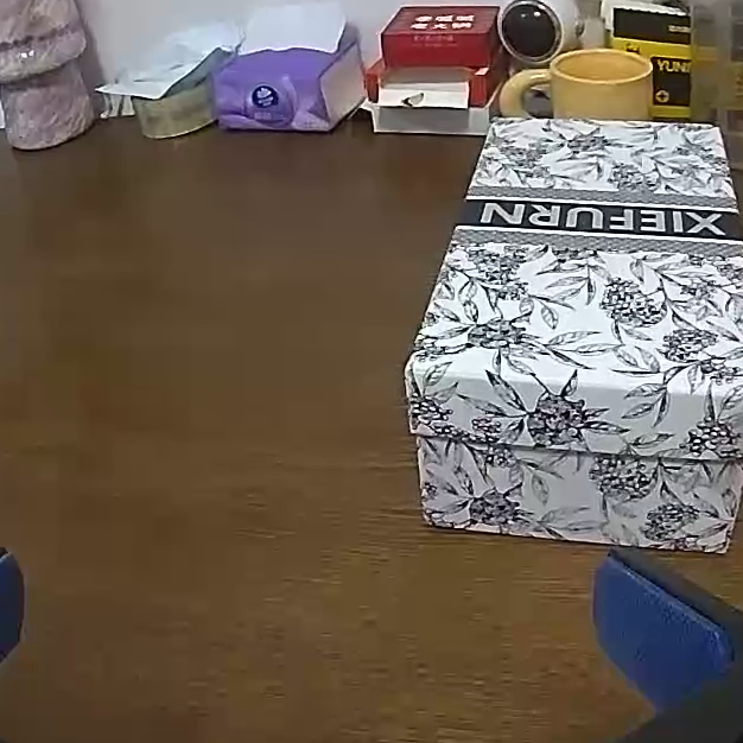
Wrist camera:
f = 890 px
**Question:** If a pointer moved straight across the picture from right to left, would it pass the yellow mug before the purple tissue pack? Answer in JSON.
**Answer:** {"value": "yes"}

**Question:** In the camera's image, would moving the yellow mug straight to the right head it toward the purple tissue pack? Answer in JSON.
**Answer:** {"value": "no"}

